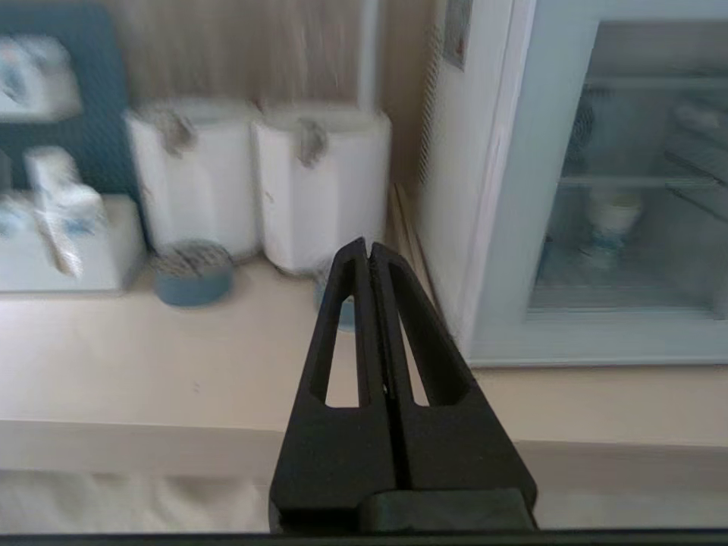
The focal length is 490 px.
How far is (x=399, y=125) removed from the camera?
1.047 m

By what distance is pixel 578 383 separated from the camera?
0.626 m

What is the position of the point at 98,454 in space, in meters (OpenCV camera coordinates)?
(-0.313, 0.214, 0.557)

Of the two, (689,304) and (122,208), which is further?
(122,208)

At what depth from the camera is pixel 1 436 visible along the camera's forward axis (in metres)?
0.536

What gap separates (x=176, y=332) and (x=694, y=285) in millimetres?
701

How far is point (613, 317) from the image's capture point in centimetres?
61.5

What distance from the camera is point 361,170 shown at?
28.32 inches

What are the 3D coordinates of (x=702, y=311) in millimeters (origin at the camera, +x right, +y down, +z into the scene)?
(409, 47, 630)

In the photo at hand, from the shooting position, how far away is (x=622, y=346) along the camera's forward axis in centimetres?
63.2

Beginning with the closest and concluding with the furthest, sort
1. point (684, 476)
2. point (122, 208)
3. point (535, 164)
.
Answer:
point (535, 164) < point (684, 476) < point (122, 208)

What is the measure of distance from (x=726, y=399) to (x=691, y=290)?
0.477ft

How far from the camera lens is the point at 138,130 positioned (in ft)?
2.305

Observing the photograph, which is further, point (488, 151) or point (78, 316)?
point (78, 316)

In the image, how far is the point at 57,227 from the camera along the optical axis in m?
0.684

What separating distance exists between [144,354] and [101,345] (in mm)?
66

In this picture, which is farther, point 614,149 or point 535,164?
point 614,149

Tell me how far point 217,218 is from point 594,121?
1.907 ft

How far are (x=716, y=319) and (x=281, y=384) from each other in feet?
1.730

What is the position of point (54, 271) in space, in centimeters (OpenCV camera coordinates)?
(-46.6, -0.3, 70.7)

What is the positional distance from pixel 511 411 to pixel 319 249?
0.357m

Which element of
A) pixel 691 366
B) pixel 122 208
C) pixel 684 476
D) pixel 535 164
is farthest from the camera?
pixel 122 208

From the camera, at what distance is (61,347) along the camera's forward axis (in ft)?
2.069
